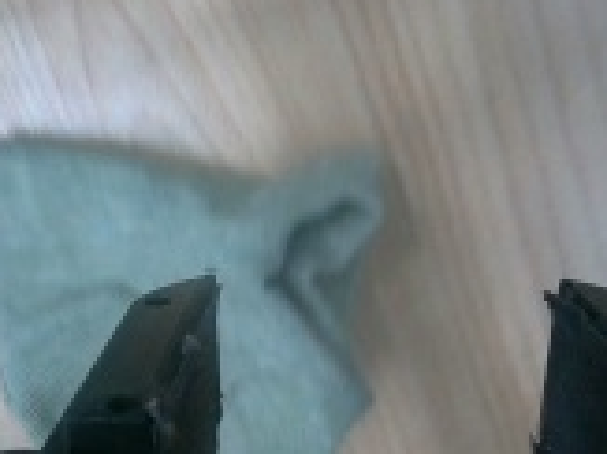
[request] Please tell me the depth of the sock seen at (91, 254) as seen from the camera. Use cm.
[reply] 16.2 centimeters.
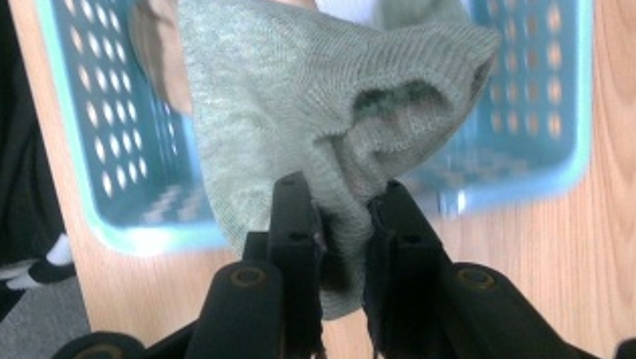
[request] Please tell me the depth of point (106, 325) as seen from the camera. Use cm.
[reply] 26.3 centimeters.
